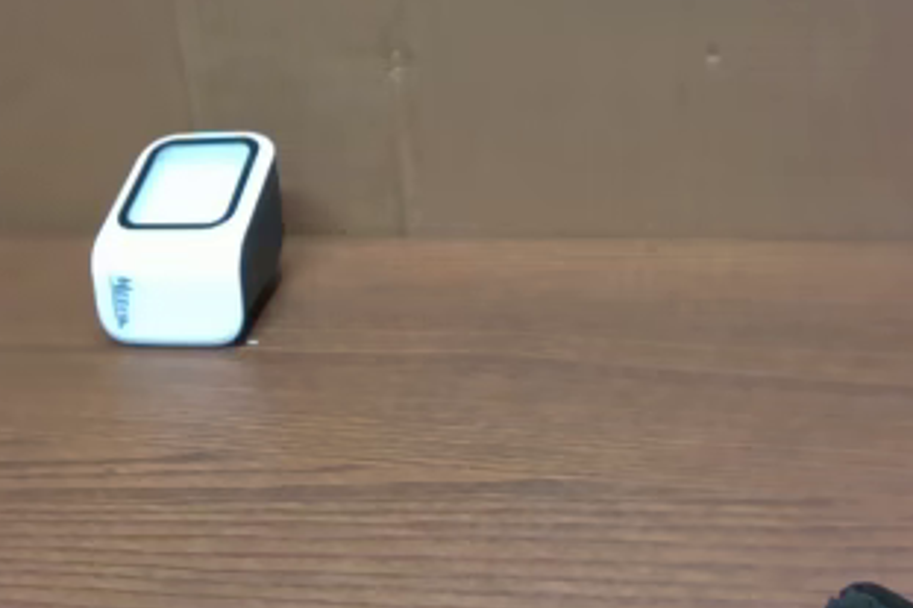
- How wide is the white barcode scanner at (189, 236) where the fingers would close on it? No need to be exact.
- 11 centimeters
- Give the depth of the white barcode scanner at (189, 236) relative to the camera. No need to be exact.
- 53 centimeters
